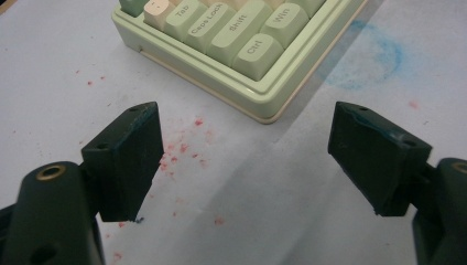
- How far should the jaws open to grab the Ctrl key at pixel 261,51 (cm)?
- Roughly 2.2 cm
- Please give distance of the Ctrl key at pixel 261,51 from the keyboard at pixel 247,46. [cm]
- Roughly 0.9 cm
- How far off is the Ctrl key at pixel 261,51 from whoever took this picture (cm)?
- Roughly 11.6 cm
